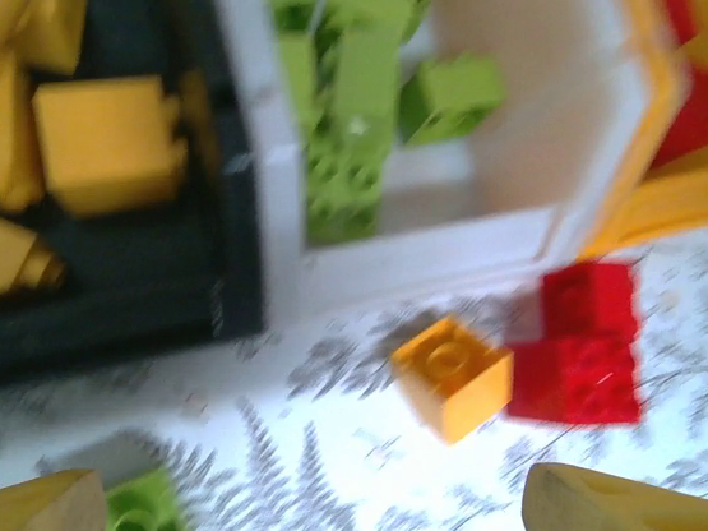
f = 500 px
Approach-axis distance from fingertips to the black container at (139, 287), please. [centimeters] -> 6 cm.
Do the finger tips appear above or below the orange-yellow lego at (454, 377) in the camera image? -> Below.
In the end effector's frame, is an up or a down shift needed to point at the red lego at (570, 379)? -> Down.
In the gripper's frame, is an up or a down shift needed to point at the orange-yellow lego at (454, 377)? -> Down.
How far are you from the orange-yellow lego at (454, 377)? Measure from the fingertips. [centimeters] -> 10 cm.
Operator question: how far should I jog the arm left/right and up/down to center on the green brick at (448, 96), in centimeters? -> 5 cm right / 6 cm up.
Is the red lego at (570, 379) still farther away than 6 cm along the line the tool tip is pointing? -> Yes.
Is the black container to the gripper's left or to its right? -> Left.
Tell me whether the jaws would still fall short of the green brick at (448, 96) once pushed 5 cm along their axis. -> Yes.
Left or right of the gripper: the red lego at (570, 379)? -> Right.
